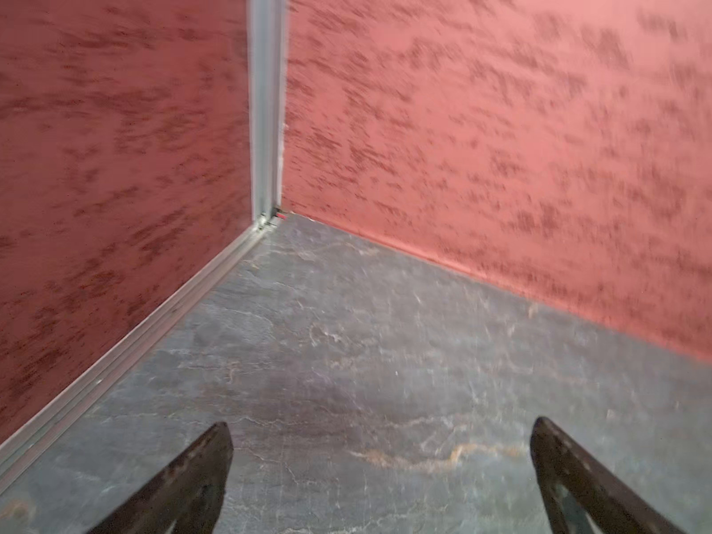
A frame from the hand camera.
Q: Need the closer of the spot at (695, 323) and the spot at (597, 486) to the camera.
A: spot at (597, 486)
Q: What's the distance from my viewpoint to the spot at (564, 390)? Use centimeters. Digits only.
A: 35.9
Q: Which of these is closer to the viewer: the spot at (498, 412) or the spot at (183, 292)?
A: spot at (498, 412)
Q: For the spot at (637, 302) and the spot at (115, 489), which is farther from the camera?
A: spot at (637, 302)
Q: How far is the spot at (637, 302) located from the spot at (498, 412)? Use centimeters. Digits only.
A: 34.4
Q: Quick check: how far is the spot at (115, 489) from the spot at (564, 390)? Use centimeters. Digits only.
A: 45.1
